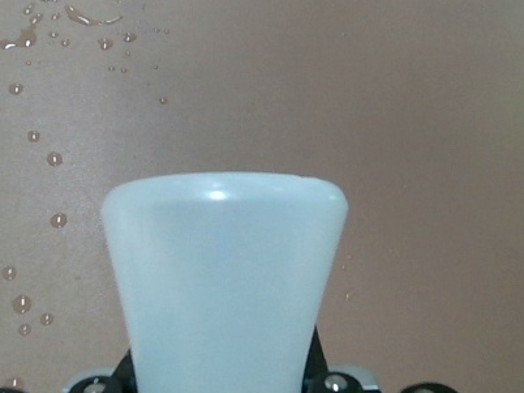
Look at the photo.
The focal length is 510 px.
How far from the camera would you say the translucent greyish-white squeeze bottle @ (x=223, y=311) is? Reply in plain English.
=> The camera is separated from the translucent greyish-white squeeze bottle @ (x=223, y=311) by 12.6 cm.
